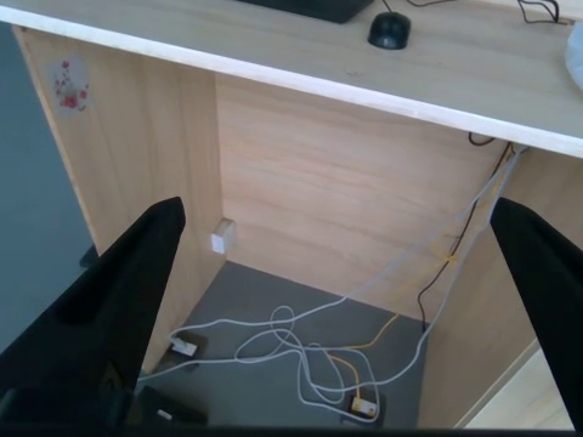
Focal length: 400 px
Query: Depth to pixel x=286, y=210, please. I need it in centimetres.
Result: 112 cm from the camera.
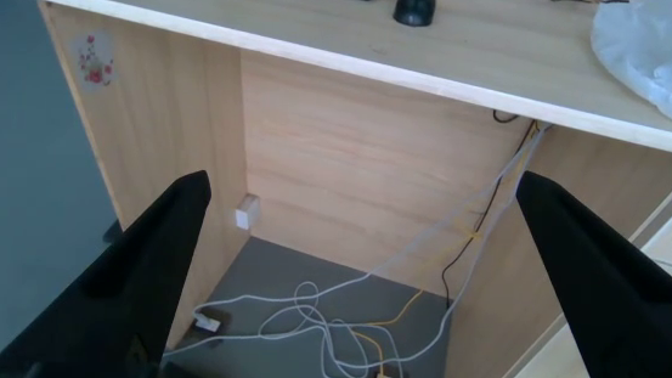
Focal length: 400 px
Query: Depth to pixel x=56, y=216, please. I need it in centimetres.
Result: 140 cm from the camera.
